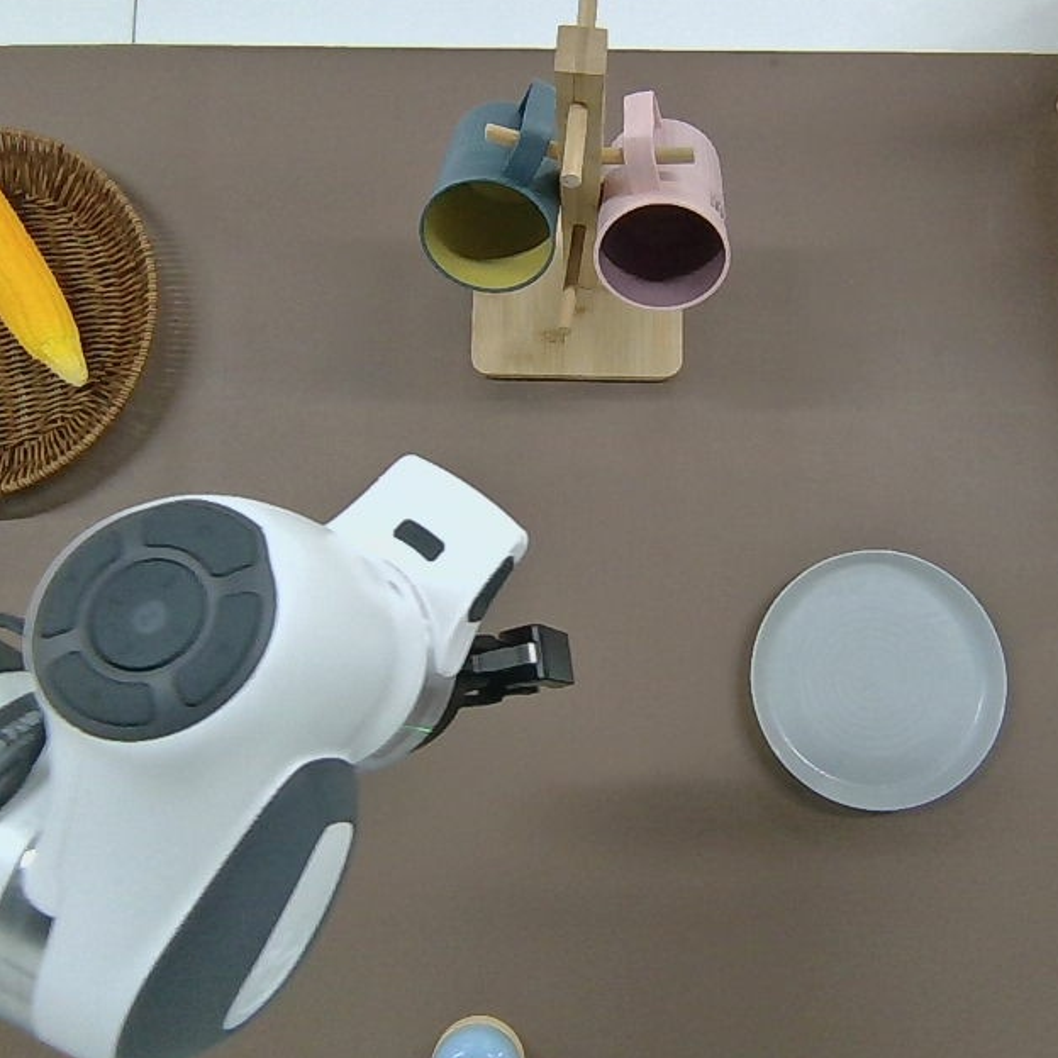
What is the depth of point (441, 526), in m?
0.472
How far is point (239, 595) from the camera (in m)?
0.323
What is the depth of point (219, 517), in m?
0.337
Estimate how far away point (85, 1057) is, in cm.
34.1
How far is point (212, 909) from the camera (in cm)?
33.9
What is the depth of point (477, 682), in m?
0.552
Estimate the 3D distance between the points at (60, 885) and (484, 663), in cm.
24.8
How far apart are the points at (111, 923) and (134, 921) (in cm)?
0.6
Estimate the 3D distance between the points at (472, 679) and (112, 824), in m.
0.231
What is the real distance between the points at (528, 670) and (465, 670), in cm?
3.4
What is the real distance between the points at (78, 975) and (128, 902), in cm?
2.6
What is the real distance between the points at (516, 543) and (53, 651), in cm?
19.5
